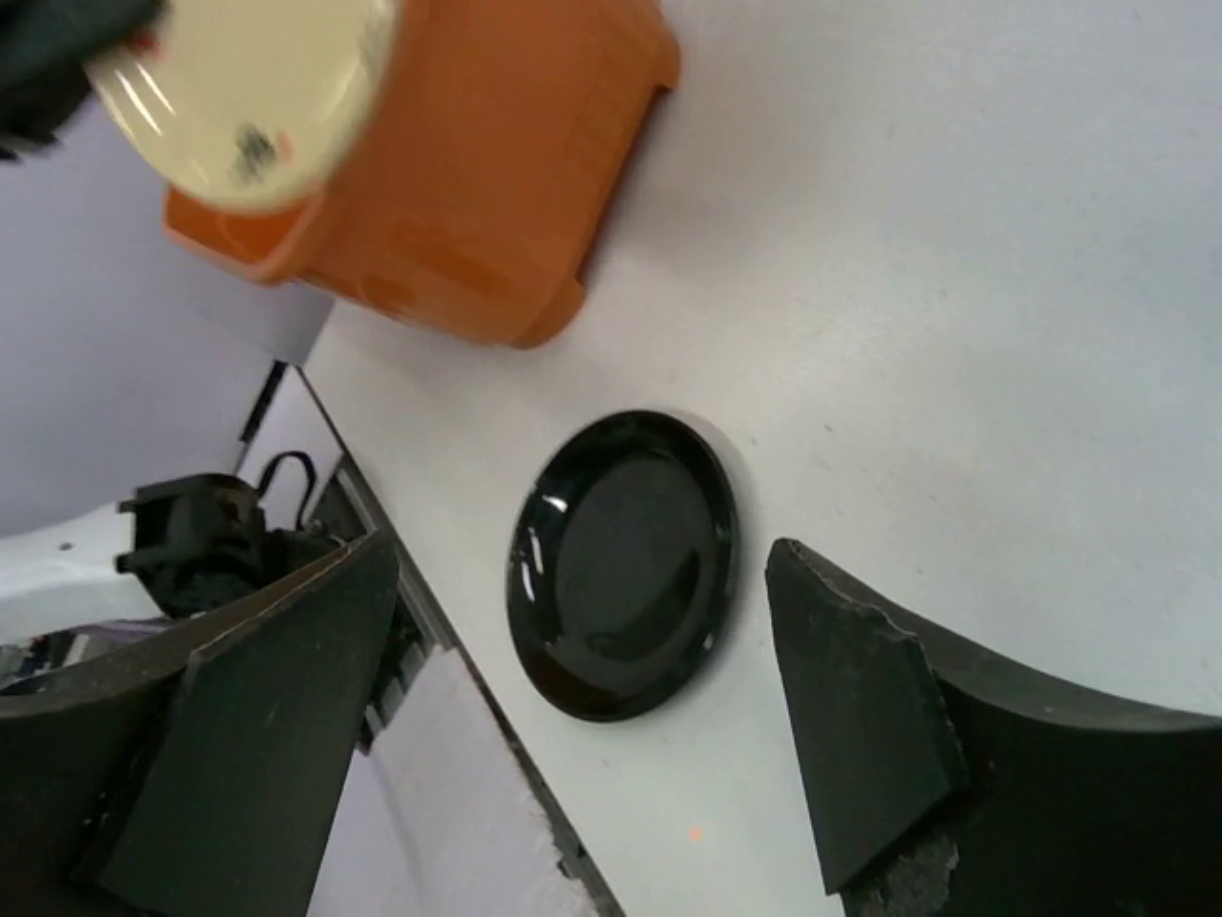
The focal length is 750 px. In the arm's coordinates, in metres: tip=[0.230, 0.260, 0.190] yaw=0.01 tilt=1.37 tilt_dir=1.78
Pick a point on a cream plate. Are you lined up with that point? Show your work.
Cream plate: at (243, 96)
Where the gripper would land if lowered straight down: (926, 655)
Error right in the picture ≈ -0.103 m
Error up in the picture ≈ 0.161 m
Picture right, in the arm's axes = (cos(yaw), sin(yaw)) = (cos(0.01), sin(0.01)) = (1.000, 0.010)
Picture up, in the arm's axes = (-sin(yaw), cos(yaw)) = (-0.010, 1.000)
Move = error right × picture right + error up × picture up = -0.103 × (1.000, 0.010) + 0.161 × (-0.010, 1.000) = (-0.105, 0.160) m
New position = tip + move = (0.230, 0.260) + (-0.105, 0.160) = (0.125, 0.420) m
Length of the move = √((-0.105)² + 0.160²) = 0.191 m
Lined up (within 0.02 m)? 0.191 ≥ 0.02, so no
